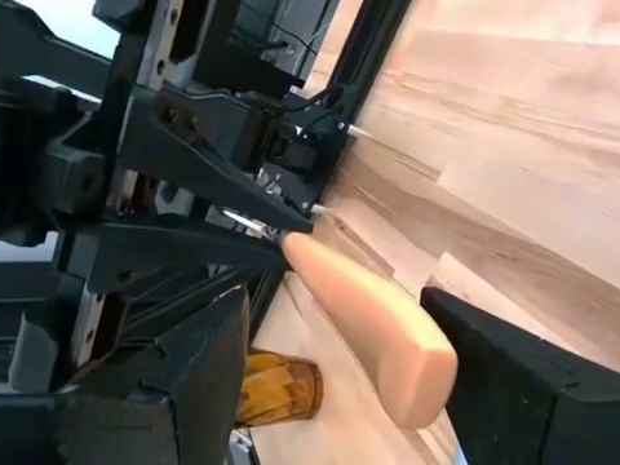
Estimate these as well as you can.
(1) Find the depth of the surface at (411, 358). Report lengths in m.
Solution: 0.087 m.
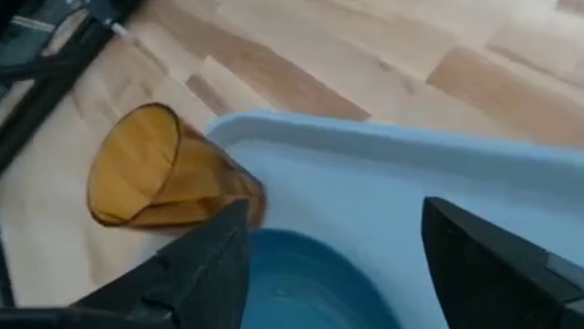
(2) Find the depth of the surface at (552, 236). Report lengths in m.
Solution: 0.252 m.
